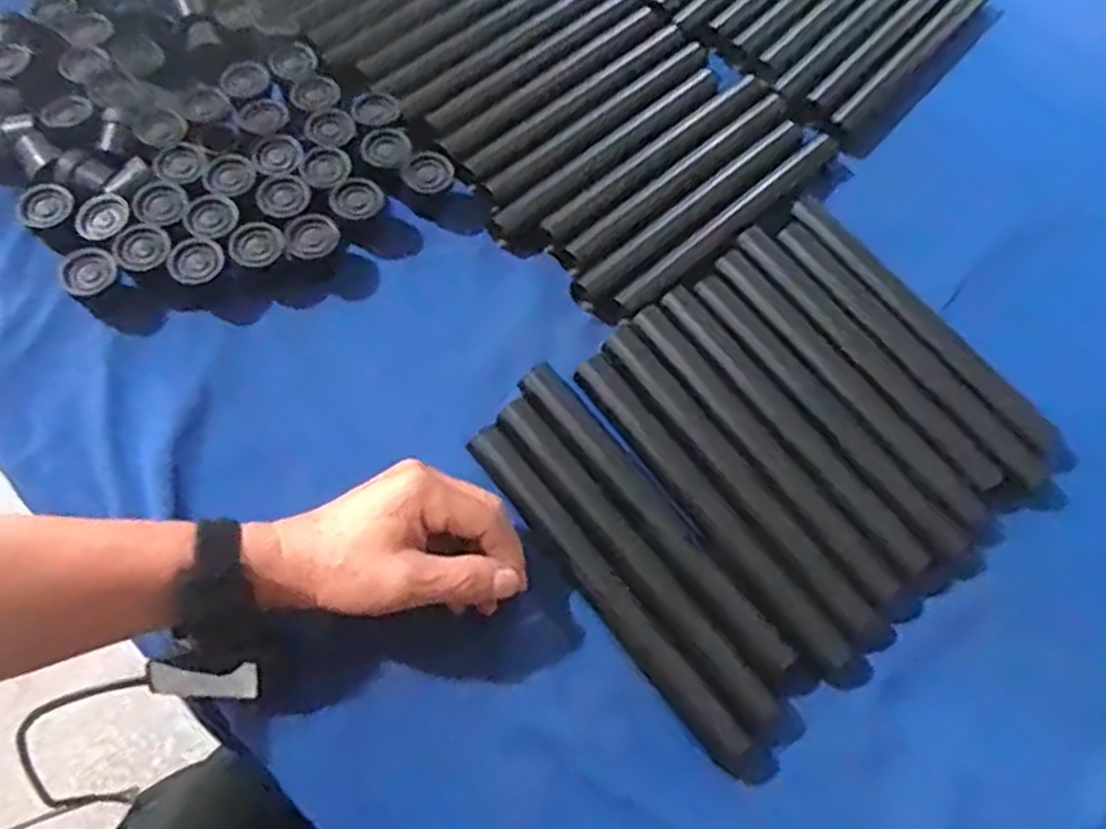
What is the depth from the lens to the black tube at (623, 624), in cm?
45.4
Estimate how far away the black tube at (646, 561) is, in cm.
46.4
